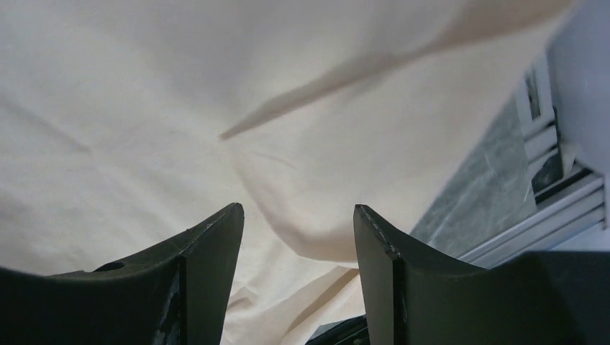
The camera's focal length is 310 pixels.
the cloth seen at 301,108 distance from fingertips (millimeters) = 74
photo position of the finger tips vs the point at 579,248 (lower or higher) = higher
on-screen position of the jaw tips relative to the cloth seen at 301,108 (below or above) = below
